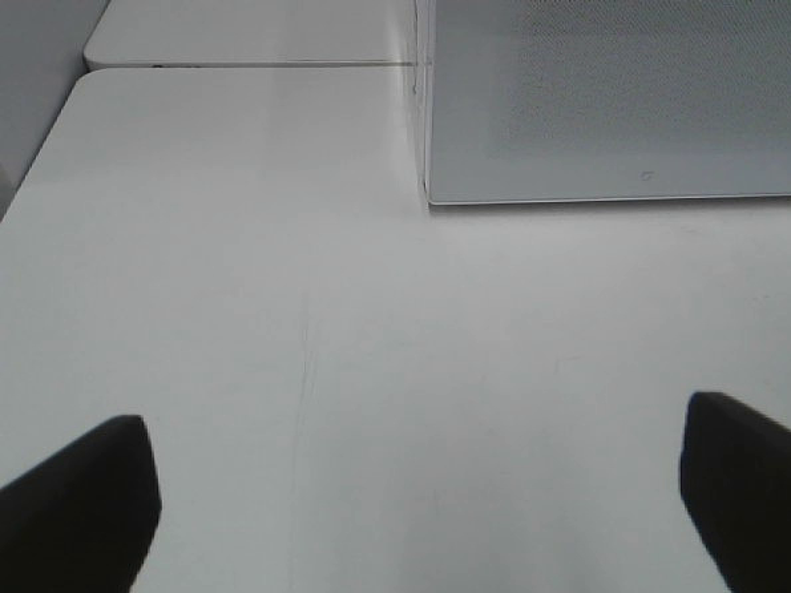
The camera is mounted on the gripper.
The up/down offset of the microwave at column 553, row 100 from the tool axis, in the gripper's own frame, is 1.2 in up.
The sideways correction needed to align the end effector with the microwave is 4.1 in right.
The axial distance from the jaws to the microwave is 16.2 in.
